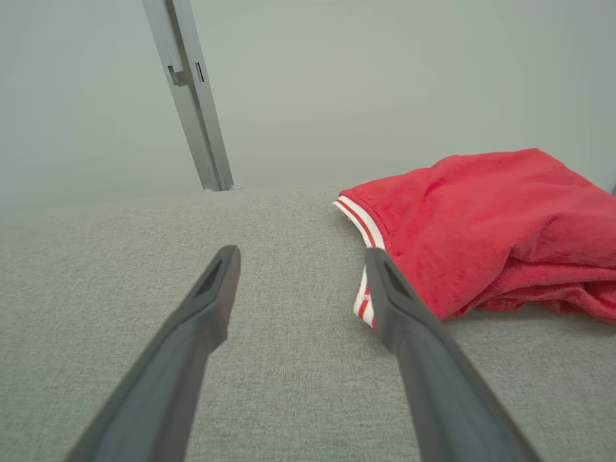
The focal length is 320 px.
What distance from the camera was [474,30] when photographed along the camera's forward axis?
22.97 inches

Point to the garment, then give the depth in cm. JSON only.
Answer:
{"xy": [497, 238], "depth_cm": 18.3}

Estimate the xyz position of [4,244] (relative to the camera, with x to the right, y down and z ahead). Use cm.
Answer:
(-36.7, 1.7, 35.2)

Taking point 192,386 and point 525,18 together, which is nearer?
point 192,386

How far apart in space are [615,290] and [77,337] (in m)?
0.366

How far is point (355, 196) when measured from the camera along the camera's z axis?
305mm

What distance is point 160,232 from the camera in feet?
1.100

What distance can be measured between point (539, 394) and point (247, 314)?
7.23 inches

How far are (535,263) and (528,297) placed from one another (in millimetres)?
22

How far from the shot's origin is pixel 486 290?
0.195 metres

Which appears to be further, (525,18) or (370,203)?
(525,18)

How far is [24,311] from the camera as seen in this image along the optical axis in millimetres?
251

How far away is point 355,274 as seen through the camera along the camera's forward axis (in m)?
0.258

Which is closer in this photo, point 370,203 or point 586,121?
point 370,203

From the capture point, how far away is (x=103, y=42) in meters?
0.558

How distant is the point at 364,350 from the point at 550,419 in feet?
0.332

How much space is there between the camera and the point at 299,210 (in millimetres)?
352

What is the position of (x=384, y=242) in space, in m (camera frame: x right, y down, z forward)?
(0.060, 0.010, 0.255)
